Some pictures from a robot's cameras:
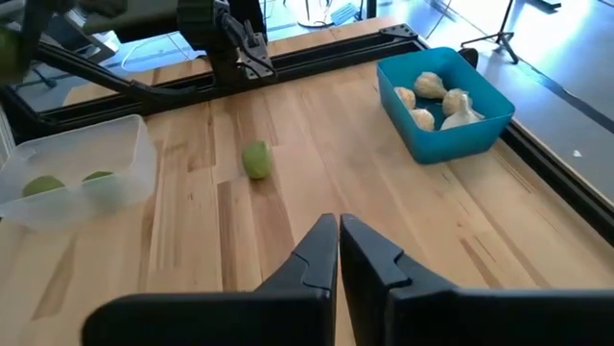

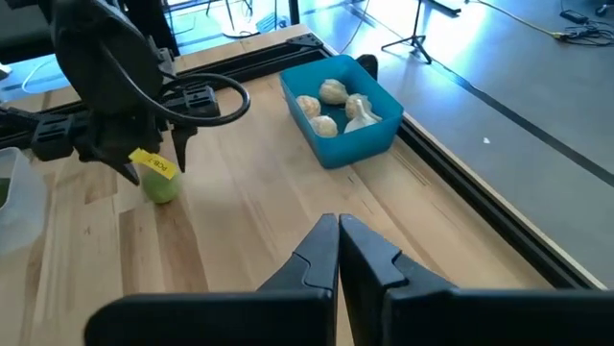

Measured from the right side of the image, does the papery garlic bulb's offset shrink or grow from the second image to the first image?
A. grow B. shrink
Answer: B
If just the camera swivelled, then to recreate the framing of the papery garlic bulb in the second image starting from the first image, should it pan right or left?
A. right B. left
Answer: A
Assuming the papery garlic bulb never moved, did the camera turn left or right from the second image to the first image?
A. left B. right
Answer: A
